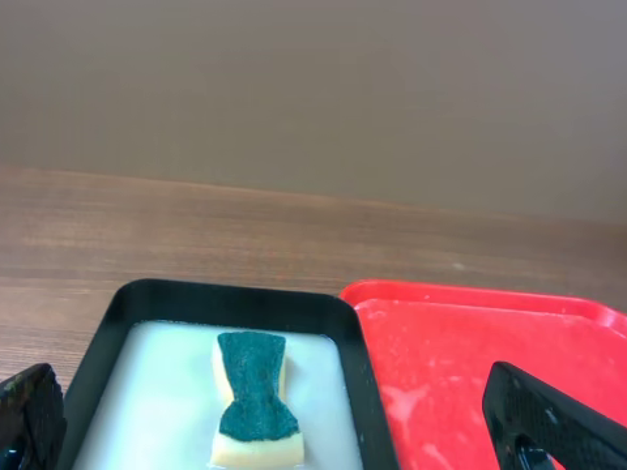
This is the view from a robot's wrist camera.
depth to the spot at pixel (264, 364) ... 0.284 metres.
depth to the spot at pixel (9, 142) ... 0.542 metres.
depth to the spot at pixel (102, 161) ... 0.569 metres.
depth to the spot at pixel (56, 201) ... 0.488 metres.
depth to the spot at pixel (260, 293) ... 0.335 metres.
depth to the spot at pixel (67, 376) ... 0.279 metres.
